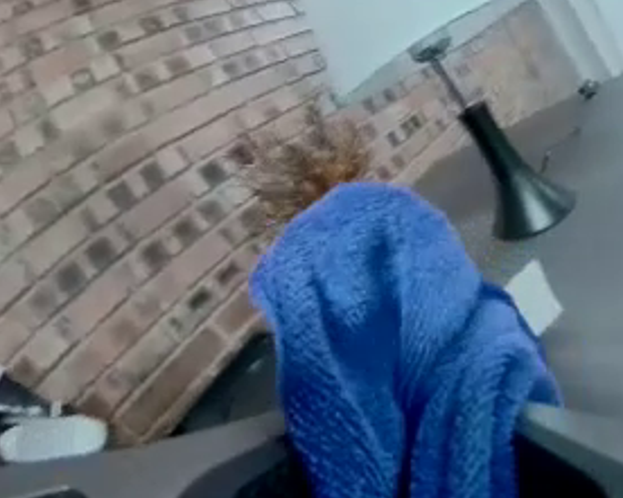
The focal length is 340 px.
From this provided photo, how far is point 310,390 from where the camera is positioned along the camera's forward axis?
0.075 metres

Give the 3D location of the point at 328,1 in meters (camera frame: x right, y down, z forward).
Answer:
(0.003, -0.194, 0.234)

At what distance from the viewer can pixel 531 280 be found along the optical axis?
23.4 centimetres

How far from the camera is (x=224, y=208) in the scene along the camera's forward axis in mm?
716

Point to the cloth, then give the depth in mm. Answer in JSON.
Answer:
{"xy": [391, 379], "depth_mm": 77}

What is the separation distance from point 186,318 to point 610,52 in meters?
3.495

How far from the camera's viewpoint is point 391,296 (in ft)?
0.269

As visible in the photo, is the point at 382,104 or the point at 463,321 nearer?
the point at 463,321

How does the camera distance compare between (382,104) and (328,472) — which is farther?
(382,104)

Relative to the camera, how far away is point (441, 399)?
0.242 ft

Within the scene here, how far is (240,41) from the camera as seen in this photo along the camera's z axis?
2.589 ft

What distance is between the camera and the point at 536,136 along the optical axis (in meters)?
0.496

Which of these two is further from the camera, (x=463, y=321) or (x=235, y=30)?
(x=235, y=30)

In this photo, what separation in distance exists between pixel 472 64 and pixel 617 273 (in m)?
1.504

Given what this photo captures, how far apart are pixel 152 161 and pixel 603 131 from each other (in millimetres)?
773

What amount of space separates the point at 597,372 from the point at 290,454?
16.7 centimetres

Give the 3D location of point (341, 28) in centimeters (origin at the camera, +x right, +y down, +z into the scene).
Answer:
(1.5, -17.0, 23.5)

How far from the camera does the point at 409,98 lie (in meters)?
1.034
